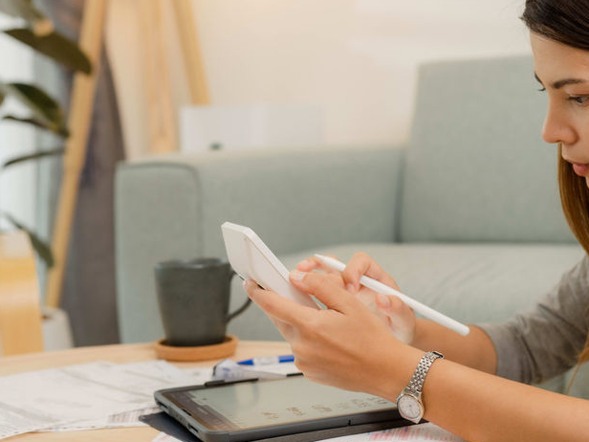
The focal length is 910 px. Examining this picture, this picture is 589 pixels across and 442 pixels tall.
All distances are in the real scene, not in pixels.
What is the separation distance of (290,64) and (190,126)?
568mm

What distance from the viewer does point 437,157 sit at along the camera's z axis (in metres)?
2.16

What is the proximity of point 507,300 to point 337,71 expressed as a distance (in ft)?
4.86

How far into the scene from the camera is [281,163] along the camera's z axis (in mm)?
1955

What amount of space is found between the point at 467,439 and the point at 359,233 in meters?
1.45

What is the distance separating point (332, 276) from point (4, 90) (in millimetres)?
1767

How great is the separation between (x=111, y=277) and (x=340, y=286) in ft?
7.46

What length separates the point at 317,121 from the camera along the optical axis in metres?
2.53

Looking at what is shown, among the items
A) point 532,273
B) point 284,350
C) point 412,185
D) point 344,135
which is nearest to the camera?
point 284,350

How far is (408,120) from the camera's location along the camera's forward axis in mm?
2621

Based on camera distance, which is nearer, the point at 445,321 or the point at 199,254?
the point at 445,321

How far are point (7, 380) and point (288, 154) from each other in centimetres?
109

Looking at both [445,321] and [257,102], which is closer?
[445,321]

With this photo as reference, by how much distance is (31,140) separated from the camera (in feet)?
9.32

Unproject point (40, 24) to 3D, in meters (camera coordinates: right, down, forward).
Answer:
(-0.65, -0.51, 2.40)

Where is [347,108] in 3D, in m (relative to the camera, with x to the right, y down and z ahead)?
(0.16, -0.34, 2.75)

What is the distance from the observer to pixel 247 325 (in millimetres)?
1602

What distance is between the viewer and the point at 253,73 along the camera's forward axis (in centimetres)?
296

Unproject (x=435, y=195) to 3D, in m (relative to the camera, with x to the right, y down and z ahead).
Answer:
(0.33, -0.06, 2.14)

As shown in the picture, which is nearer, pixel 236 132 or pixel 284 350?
pixel 284 350

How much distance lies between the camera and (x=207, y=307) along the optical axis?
107 centimetres

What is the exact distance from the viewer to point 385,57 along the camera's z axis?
2.65m

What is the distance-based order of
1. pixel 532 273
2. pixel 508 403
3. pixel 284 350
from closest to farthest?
pixel 508 403 → pixel 284 350 → pixel 532 273
